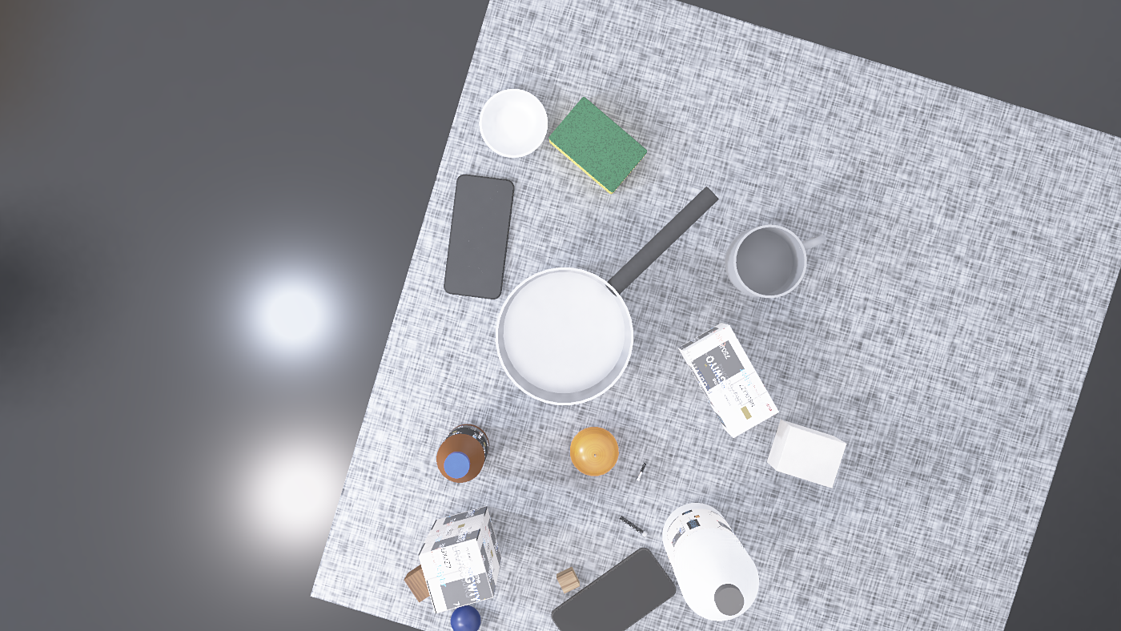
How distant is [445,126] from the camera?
2183mm

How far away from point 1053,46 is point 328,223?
1.382 m

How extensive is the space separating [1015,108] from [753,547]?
2.188ft

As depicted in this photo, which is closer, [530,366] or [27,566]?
[530,366]

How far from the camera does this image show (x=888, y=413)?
5.073ft

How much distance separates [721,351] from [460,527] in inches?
15.35

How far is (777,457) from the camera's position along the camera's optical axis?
1.498m

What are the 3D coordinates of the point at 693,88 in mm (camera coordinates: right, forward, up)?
(172, 1531, 295)

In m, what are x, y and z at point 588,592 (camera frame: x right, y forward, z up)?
(0.036, 1.546, -0.364)

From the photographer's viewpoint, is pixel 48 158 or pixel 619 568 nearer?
pixel 619 568

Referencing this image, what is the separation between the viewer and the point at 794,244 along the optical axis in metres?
1.493

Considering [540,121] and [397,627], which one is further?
[397,627]

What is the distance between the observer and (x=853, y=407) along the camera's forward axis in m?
1.546

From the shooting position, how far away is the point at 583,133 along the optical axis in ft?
4.901

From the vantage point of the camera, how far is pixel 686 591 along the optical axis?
4.300ft

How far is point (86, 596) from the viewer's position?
2.214 m

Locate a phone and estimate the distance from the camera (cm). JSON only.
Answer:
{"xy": [617, 596], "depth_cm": 154.6}

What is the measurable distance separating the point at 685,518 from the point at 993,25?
4.056 ft

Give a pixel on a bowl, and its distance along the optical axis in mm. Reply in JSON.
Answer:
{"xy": [513, 122], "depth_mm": 1528}
